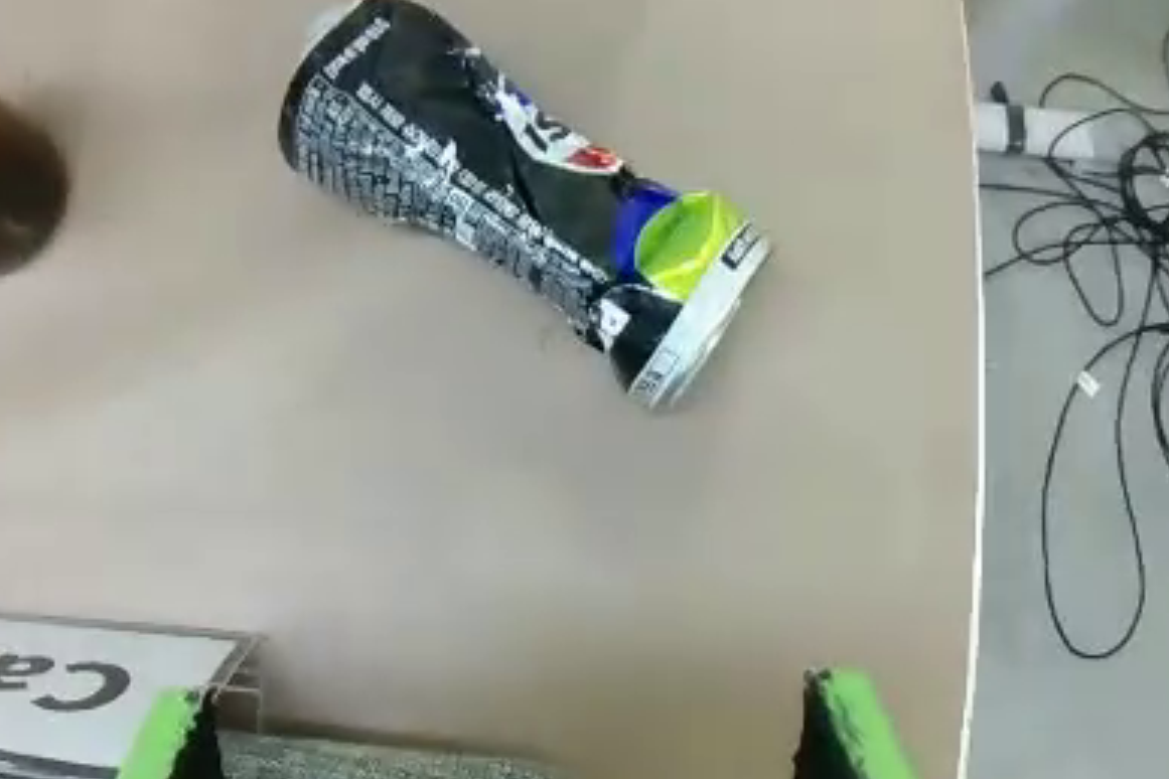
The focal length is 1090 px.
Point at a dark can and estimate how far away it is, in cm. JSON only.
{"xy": [406, 122], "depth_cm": 26.7}
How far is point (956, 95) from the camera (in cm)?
31.1
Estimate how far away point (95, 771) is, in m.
0.22
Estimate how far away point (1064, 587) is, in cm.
104.0
